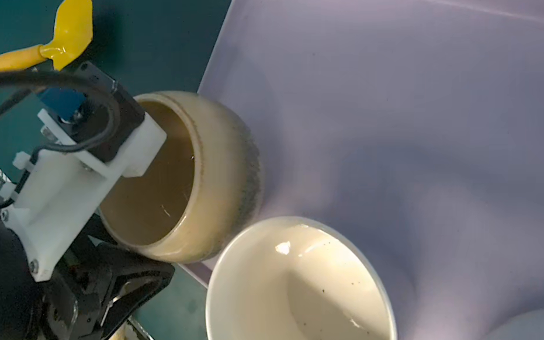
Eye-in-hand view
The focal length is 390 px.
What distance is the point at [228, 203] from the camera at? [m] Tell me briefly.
The depth of the point at [228, 203] is 0.223 meters.
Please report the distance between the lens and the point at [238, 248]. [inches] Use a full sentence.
The z-distance from the camera to the point at [238, 248] is 7.6 inches.
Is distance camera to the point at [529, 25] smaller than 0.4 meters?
yes
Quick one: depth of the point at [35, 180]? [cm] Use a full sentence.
The point at [35, 180] appears at a camera distance of 16.6 centimeters.
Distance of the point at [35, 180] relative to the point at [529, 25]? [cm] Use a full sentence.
The direct distance between the point at [529, 25] and the point at [35, 180] works out to 25.3 centimeters.
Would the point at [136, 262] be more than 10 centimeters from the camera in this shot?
yes
